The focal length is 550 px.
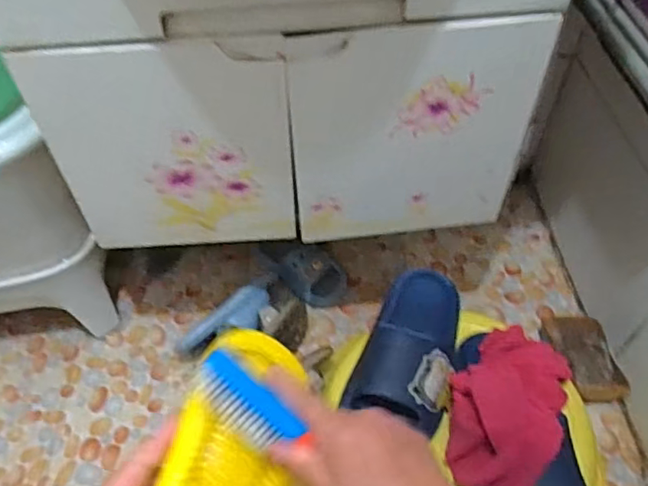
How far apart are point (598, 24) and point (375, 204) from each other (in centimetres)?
37.2

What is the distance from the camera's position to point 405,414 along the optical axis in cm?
65.3

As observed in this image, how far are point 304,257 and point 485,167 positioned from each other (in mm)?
381

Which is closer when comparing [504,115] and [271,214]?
[504,115]

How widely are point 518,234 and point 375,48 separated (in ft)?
2.07

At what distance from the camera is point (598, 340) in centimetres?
87.0

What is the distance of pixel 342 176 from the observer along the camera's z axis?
0.66 metres

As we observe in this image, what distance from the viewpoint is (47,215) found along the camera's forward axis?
2.535 feet

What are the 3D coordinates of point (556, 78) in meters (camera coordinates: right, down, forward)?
(0.409, -0.290, 0.986)

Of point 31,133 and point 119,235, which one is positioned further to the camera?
point 119,235

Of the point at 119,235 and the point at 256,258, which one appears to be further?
the point at 256,258

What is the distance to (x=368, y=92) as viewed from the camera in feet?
1.87

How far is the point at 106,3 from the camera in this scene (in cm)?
49.2

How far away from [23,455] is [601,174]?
99.9 cm

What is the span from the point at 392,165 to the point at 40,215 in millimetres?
495

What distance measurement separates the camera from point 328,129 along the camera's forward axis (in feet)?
1.99

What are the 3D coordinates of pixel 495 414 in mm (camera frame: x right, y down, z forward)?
(181, 181, 586)

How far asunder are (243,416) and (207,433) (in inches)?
1.22

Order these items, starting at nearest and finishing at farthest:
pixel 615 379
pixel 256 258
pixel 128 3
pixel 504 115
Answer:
1. pixel 128 3
2. pixel 504 115
3. pixel 615 379
4. pixel 256 258

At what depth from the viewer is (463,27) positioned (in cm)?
52.7

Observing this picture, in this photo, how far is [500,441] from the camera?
0.58 metres

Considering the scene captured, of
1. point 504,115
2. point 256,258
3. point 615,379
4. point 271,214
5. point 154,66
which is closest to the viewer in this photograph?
point 154,66

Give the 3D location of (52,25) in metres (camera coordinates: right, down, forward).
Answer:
(-0.251, -0.201, 0.503)
